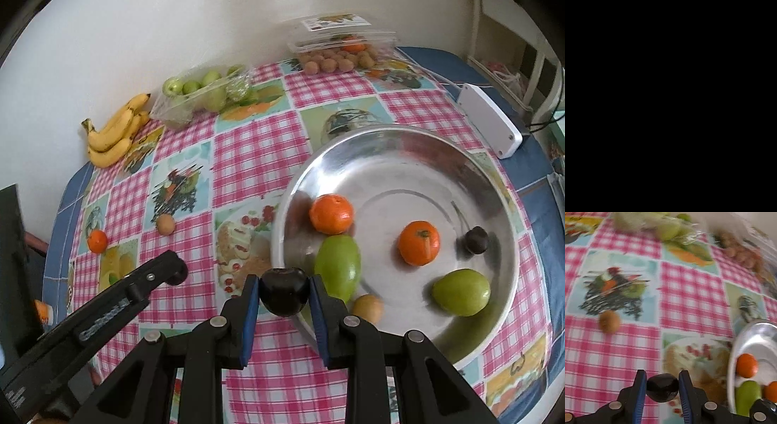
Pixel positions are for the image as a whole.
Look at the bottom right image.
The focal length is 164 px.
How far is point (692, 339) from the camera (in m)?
0.211
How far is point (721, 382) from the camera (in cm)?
19.9
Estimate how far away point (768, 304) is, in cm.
31.2
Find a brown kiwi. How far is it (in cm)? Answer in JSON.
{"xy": [609, 321], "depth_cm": 16.2}
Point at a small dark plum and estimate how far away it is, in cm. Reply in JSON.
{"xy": [662, 387], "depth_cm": 11.7}
